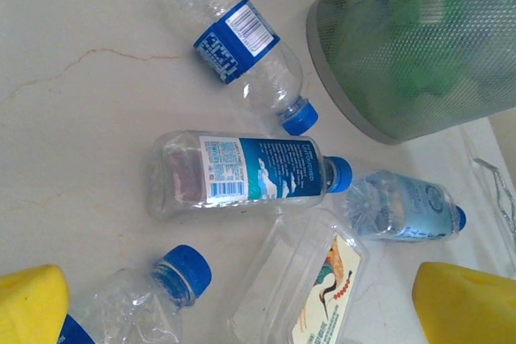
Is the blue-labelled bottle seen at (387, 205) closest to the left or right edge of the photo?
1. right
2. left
1

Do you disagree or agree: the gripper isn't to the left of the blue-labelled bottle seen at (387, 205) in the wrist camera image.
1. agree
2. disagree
2

